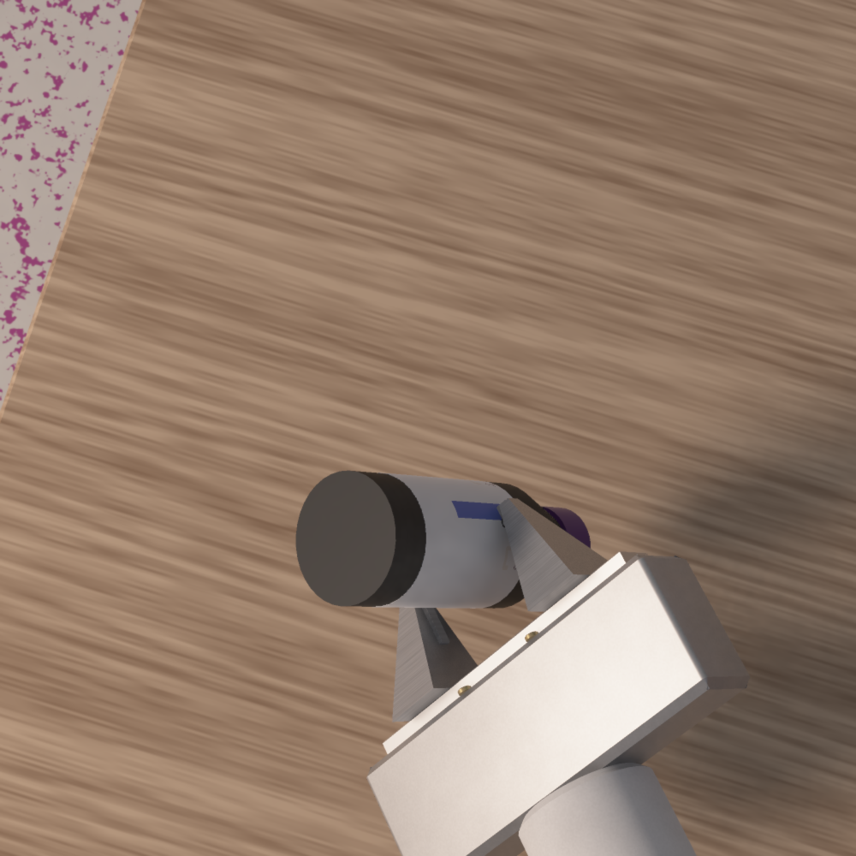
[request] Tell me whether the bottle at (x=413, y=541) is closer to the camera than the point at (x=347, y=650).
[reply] Yes
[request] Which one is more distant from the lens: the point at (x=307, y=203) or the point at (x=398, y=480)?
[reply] My answer is the point at (x=307, y=203).
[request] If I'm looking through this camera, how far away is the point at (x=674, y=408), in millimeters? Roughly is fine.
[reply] 859 mm from the camera.
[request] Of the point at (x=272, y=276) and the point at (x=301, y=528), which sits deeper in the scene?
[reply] I think the point at (x=272, y=276).
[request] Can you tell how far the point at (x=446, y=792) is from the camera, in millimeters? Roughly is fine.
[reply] I'd estimate 744 mm.
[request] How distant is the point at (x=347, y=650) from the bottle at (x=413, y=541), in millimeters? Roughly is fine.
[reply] Just about 137 mm.
